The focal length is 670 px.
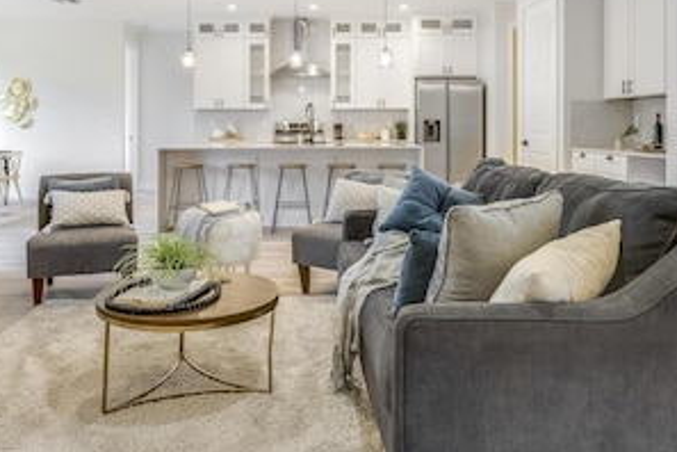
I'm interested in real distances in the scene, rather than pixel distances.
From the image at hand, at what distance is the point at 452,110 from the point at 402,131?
2.36 feet

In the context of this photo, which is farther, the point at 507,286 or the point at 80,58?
the point at 80,58

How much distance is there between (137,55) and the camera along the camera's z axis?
32.5 ft

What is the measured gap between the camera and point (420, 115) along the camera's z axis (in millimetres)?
9073

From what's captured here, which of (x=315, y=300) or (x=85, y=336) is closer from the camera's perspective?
(x=85, y=336)

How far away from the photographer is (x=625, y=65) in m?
5.63

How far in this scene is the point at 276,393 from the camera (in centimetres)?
279

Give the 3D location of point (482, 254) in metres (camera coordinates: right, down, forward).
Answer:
(0.41, 0.07, 2.01)

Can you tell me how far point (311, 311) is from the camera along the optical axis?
400 centimetres

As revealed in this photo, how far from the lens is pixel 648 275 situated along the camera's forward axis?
1800mm

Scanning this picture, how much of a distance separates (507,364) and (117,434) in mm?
1415

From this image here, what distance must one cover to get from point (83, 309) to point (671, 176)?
384 centimetres

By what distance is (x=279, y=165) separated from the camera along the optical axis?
744cm

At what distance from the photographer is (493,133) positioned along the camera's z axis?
8952mm

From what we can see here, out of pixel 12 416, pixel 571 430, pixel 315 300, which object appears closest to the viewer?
pixel 571 430

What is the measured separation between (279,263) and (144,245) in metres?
2.71

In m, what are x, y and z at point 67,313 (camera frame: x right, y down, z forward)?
(-1.58, 0.49, 3.83)

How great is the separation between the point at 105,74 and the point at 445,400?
8674mm

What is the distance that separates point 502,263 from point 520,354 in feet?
1.29

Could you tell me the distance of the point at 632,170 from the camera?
5283mm

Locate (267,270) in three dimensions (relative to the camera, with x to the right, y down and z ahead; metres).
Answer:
(-0.56, 0.32, 5.20)

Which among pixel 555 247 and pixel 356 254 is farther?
pixel 356 254

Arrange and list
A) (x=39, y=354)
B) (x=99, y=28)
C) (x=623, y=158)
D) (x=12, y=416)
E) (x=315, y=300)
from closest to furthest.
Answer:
(x=12, y=416) < (x=39, y=354) < (x=315, y=300) < (x=623, y=158) < (x=99, y=28)
